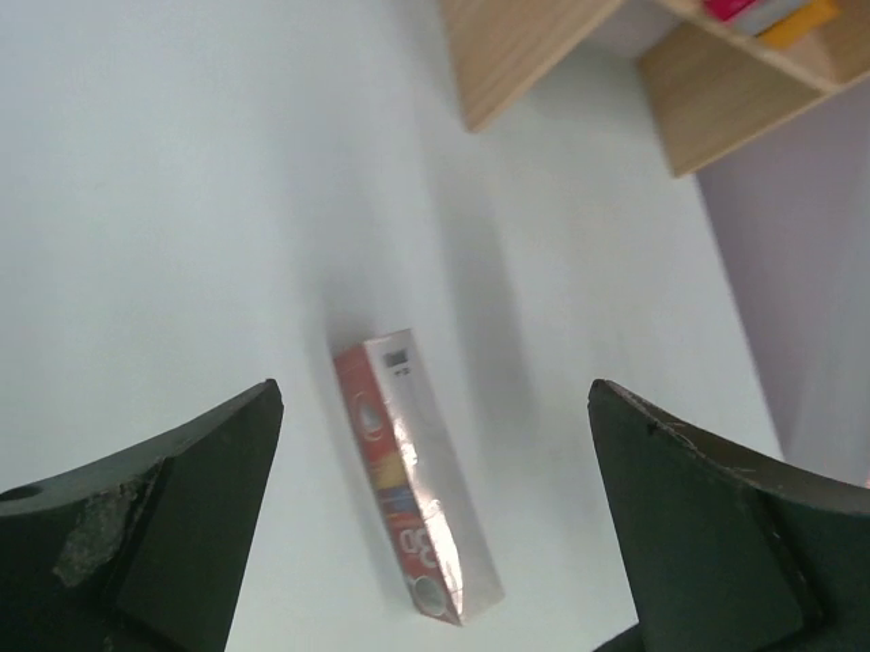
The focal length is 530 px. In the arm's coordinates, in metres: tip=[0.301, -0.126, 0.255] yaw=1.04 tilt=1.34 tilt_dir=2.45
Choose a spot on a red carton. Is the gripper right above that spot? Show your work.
Red carton: at (424, 501)
Going straight down, the gripper lands at: (227, 484)
Error right in the picture ~ 0.114 m
Error up in the picture ~ -0.008 m
Picture right, in the arm's axes = (cos(yaw), sin(yaw)) = (cos(1.04), sin(1.04)) = (0.506, 0.862)
Picture up, in the arm's axes = (-sin(yaw), cos(yaw)) = (-0.862, 0.506)
Move = error right * picture right + error up * picture up = 0.114 * (0.506, 0.862) + (-0.008) * (-0.862, 0.506) = (0.065, 0.094) m
New position = tip + move = (0.301, -0.126) + (0.065, 0.094) = (0.366, -0.032) m
Length of the move = sqrt(0.065**2 + 0.094**2) = 0.114 m
Lined up (within 0.02 m)? 0.114 >= 0.02, so no
